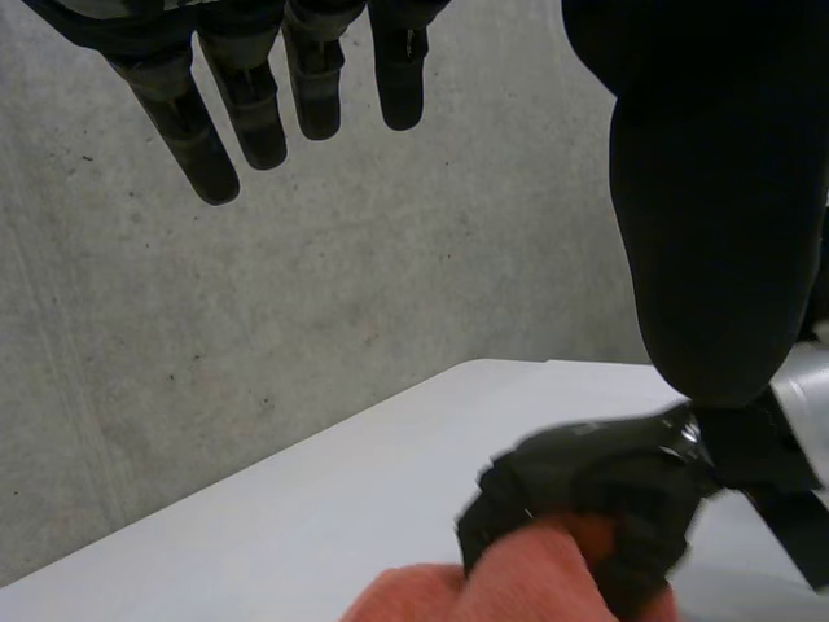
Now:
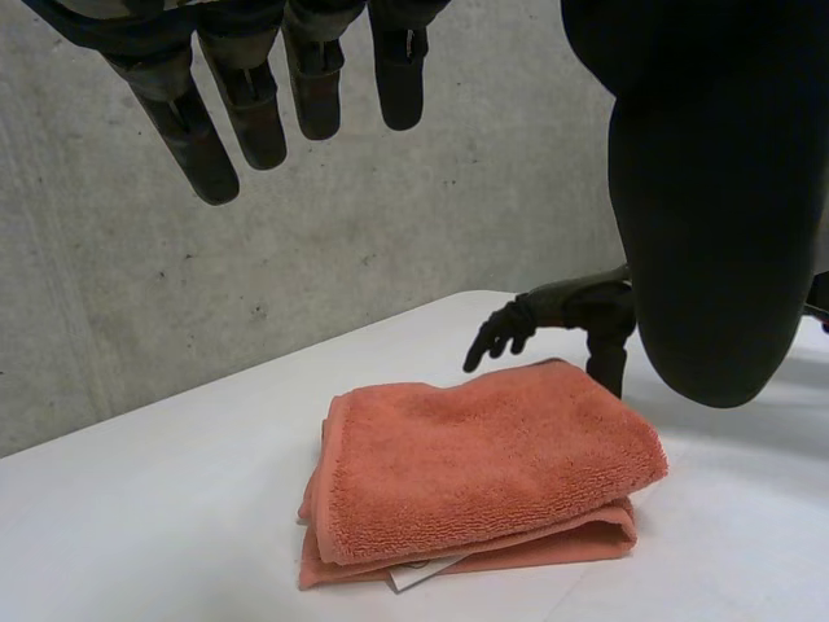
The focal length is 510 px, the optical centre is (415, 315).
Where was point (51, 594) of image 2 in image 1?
out of view
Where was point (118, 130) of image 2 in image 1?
[127, 245]
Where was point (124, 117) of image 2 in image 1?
[133, 232]
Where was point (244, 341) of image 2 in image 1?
[253, 434]
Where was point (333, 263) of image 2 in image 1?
[337, 348]
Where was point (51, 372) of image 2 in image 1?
[64, 487]
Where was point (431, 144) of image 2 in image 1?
[425, 223]
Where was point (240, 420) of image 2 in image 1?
[254, 525]
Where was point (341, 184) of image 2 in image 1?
[340, 271]
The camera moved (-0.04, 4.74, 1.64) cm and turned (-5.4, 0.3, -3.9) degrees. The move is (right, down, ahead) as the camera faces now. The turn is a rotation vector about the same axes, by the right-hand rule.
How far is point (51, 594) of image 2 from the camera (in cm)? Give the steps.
Match in image 1: out of view, so can't triangulate
Depth ≈ 32.0 cm
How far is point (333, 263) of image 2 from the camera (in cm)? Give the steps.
Match in image 1: (337, 348)
Lens distortion: small
Corrected for the turn = (337, 348) rotated by (5.4, -0.3, 3.9) degrees = (334, 294)
Disparity in y = 294 - 263 = 31 px
Pixels from centre = 294 - 315 = -21 px
Depth = (focal length · move down - pixels from centre · move ahead) / disparity = (510 · 4.74 - (-21) · 1.64) / 31 = (2417.4 - (-34.44)) / 31 = 2451.84 / 31 = 79.1 cm
